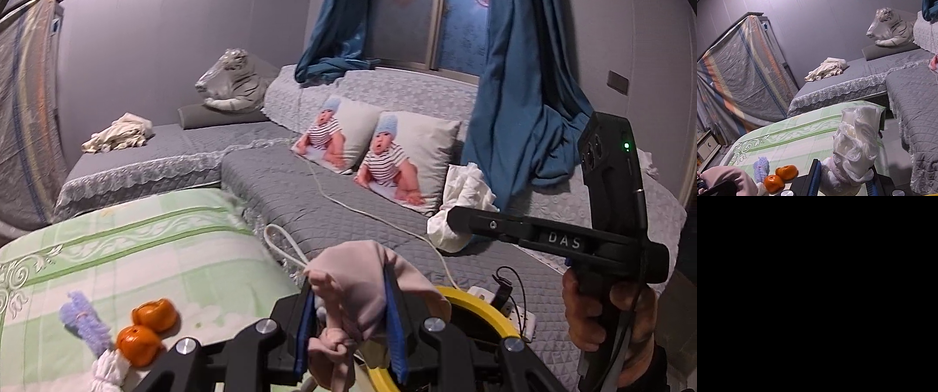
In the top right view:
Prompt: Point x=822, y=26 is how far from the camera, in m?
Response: 2.2 m

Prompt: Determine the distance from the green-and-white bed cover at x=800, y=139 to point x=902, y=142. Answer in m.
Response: 0.6 m

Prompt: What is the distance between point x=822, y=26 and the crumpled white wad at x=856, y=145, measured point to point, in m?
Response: 2.3 m

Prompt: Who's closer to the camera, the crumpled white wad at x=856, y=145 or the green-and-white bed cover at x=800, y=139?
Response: the crumpled white wad

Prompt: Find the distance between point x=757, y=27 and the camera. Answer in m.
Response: 1.9 m

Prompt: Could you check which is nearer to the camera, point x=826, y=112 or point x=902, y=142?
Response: point x=826, y=112

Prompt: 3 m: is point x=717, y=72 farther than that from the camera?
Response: no

